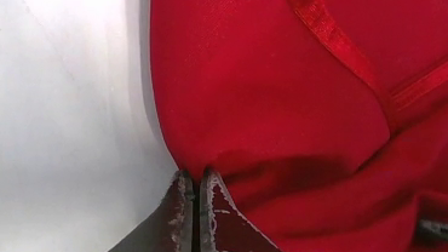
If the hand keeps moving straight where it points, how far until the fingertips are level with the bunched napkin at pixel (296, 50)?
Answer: around 3.0 cm
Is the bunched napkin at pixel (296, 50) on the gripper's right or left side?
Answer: right
